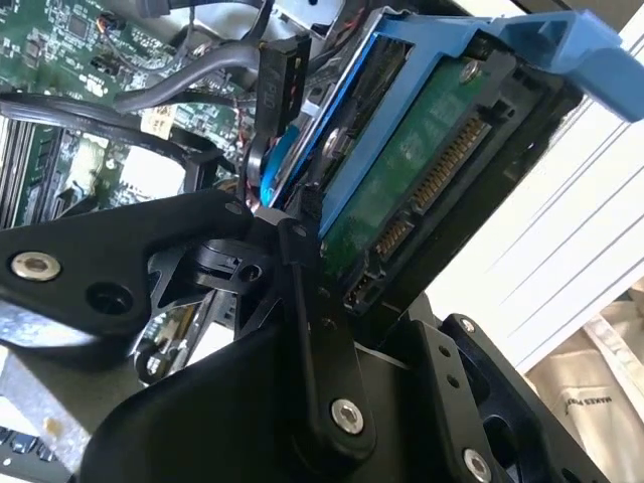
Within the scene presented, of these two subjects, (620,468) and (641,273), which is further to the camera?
(620,468)

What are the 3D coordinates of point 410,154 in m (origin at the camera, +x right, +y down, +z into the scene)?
(0.023, -0.023, 0.104)

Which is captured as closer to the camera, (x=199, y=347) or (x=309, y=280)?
(x=309, y=280)

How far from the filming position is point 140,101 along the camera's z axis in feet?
0.412

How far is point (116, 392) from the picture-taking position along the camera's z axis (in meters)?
0.063

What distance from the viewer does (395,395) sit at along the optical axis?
0.083 meters

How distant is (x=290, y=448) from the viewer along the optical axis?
63 millimetres

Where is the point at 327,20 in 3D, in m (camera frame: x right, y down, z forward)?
(0.003, -0.111, 0.200)

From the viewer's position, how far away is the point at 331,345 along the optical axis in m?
0.076

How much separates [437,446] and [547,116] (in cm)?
6.6

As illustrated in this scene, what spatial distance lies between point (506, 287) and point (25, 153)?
0.437 m

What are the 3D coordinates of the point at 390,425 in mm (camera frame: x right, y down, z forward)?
(13, 35, 75)

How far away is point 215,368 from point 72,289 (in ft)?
0.086

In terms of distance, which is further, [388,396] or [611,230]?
[611,230]

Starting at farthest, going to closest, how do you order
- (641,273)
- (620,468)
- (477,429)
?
1. (620,468)
2. (641,273)
3. (477,429)

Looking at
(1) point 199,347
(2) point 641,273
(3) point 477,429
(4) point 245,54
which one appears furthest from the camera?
(2) point 641,273

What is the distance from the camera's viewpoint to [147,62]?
28.3 cm

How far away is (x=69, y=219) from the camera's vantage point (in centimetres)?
7.4

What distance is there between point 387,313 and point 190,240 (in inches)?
2.13

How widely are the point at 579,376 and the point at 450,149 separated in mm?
580

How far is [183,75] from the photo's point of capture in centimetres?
11.8

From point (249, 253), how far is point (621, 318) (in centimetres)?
72.3

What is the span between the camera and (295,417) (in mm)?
64
